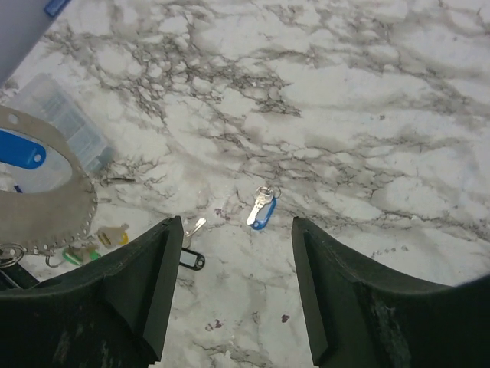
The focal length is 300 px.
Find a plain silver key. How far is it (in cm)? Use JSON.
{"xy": [264, 195], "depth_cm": 38.7}
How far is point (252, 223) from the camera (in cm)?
38.0
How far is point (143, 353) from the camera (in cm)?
9.6
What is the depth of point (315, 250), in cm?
10.0
